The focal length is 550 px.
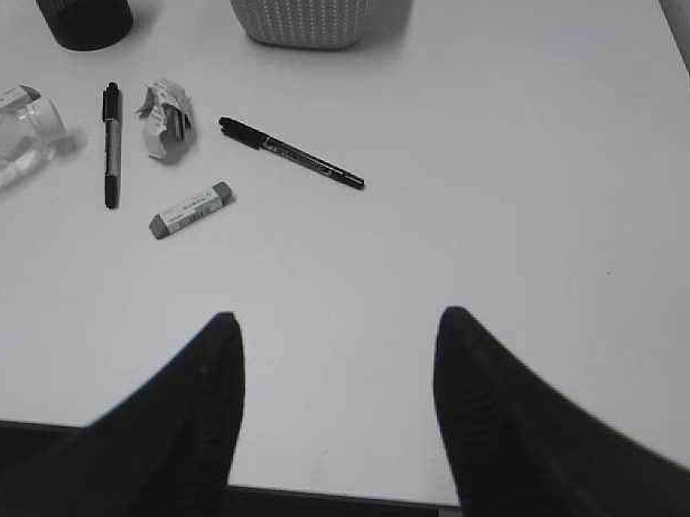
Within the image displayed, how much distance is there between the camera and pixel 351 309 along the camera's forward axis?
1.220 feet

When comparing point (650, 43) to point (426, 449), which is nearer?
point (426, 449)

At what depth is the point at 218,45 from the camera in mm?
526

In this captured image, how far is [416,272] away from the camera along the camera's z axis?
38.7cm

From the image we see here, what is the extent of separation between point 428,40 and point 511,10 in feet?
0.322

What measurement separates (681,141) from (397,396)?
32.4 centimetres

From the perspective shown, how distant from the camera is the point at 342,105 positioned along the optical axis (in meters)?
0.480

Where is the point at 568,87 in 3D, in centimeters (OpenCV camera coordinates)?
(19.9, -15.3, 48.7)

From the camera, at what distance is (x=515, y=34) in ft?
1.734

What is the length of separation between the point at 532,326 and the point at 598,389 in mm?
53

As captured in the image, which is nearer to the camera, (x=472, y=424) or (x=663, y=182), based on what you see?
(x=472, y=424)

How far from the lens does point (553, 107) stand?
0.473 metres

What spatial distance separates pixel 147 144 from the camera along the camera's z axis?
1.433ft

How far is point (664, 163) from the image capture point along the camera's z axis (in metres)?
0.438

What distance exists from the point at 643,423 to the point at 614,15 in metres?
0.410

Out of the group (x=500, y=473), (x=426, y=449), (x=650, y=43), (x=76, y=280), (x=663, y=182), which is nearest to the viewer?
(x=500, y=473)

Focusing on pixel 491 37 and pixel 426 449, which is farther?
pixel 491 37

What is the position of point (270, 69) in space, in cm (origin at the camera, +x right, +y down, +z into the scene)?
(-6.9, -17.6, 50.7)

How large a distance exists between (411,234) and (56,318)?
250 millimetres

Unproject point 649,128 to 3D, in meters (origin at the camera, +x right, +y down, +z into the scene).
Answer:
(0.255, -0.109, 0.459)

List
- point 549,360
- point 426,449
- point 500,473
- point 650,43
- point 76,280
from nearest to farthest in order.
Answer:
point 500,473 → point 426,449 → point 549,360 → point 76,280 → point 650,43

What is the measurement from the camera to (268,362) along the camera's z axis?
13.88 inches

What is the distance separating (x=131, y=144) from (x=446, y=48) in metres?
0.300
